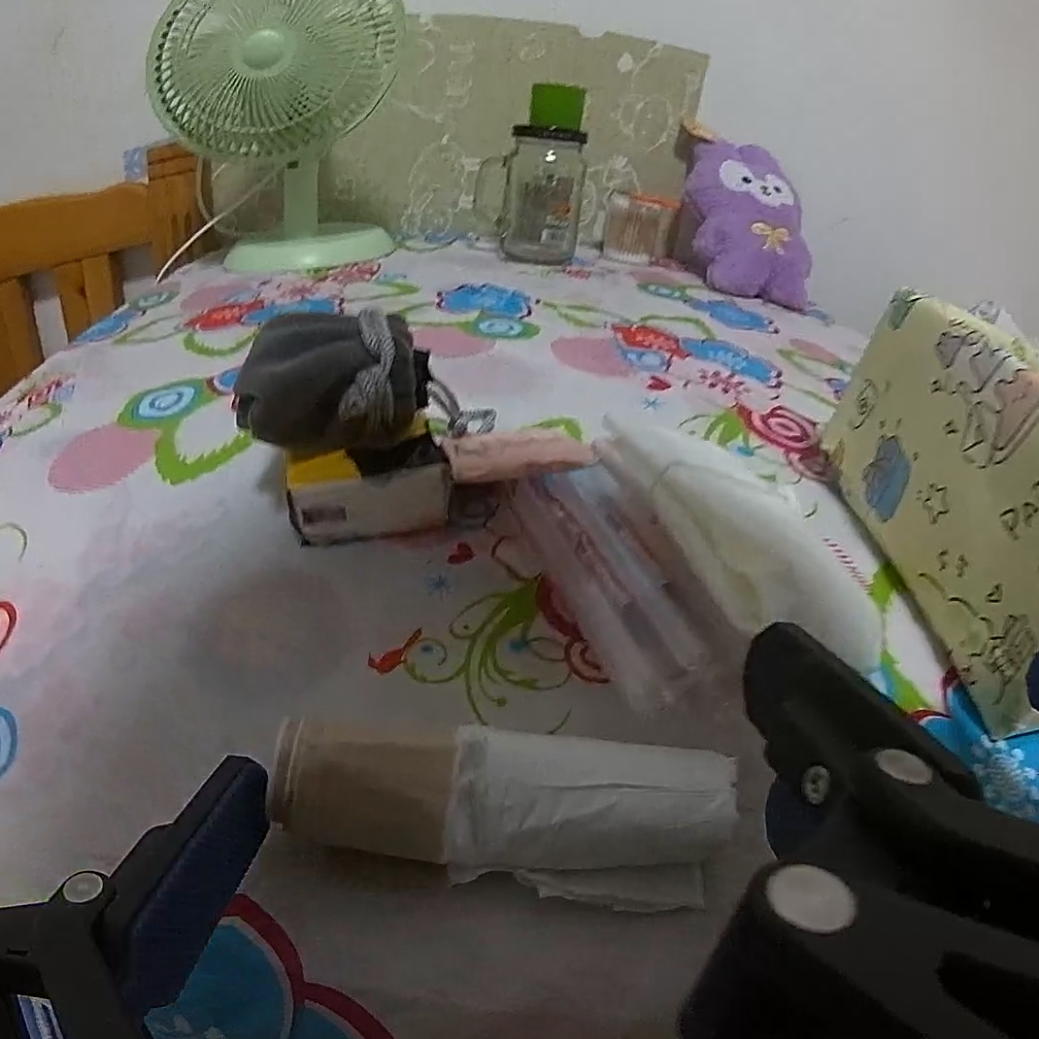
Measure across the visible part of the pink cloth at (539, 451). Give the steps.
True span ~ 4.3 cm
Endpoints: (448, 462), (592, 445)
Apparent span = sqrt((592 - 448)**2 + (462 - 445)**2) = 145 px
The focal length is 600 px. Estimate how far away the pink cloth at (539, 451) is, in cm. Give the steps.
Depth = focal length * true span / apparent span = 600 * 4.3 / 145 = 17.8 cm
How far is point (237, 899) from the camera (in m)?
0.100
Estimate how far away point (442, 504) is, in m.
0.187
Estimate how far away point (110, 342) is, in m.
0.321
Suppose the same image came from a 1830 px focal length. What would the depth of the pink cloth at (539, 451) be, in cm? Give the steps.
Depth = focal length * true span / apparent span = 1830 * 4.3 / 145 = 54.3 cm
